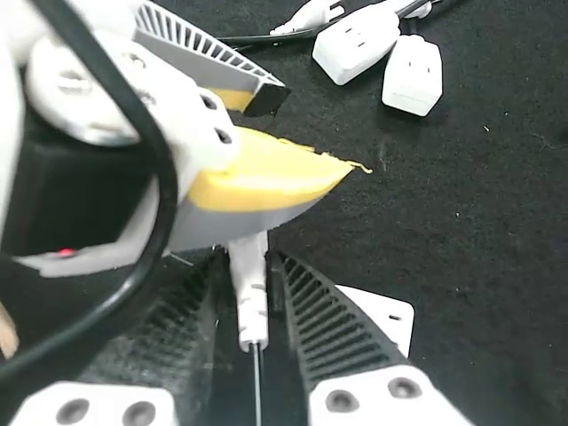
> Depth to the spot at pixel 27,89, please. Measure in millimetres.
63 mm
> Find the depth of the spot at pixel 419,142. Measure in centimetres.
25.3 cm
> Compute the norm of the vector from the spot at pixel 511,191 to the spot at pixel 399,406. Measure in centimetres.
22.0 cm
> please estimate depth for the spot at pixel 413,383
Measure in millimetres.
78 mm
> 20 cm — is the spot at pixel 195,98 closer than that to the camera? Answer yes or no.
Yes
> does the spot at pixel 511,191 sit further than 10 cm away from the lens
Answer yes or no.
Yes
